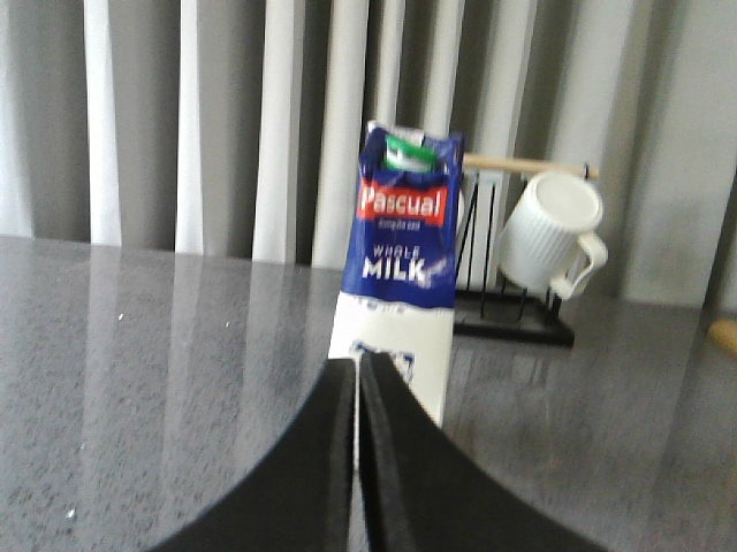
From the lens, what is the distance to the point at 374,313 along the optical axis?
12.74 inches

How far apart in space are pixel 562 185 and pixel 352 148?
0.287 m

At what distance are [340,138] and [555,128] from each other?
0.924 ft

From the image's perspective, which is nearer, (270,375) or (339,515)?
(339,515)

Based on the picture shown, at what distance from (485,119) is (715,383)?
40.1 centimetres

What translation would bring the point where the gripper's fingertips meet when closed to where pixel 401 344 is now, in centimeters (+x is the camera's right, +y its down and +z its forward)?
(1.9, 2.0, 21.1)

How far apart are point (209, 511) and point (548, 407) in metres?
0.432

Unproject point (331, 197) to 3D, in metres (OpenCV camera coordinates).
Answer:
(-0.051, -0.075, 0.756)

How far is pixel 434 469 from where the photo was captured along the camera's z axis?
0.246 feet

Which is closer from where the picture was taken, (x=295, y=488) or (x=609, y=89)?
(x=295, y=488)

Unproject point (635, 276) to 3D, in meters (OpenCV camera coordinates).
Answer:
(0.362, 0.032, 0.778)

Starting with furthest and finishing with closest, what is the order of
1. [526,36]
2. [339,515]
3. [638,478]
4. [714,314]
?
[714,314] > [526,36] > [638,478] > [339,515]

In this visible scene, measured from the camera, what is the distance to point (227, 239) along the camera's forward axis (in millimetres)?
788

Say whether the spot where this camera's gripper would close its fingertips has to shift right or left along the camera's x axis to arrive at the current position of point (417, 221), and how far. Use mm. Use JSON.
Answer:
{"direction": "right", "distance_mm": 27}

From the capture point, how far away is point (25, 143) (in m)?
0.767

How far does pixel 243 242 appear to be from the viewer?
2.630ft

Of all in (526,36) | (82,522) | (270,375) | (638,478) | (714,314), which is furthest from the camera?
(714,314)

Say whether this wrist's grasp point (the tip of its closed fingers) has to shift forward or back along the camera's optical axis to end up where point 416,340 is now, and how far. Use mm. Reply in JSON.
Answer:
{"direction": "forward", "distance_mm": 210}

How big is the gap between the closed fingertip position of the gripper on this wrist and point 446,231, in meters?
0.210

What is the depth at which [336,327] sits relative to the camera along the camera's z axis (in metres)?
0.336

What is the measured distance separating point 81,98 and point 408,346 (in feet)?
2.213

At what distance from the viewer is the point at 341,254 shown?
0.777 metres

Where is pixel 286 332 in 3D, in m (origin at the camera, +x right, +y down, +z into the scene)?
(-0.079, 0.077, 0.544)

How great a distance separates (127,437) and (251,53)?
1.789 ft

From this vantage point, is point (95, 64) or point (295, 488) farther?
point (95, 64)

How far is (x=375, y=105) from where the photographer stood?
2.405ft

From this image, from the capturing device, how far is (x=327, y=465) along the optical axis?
0.075m
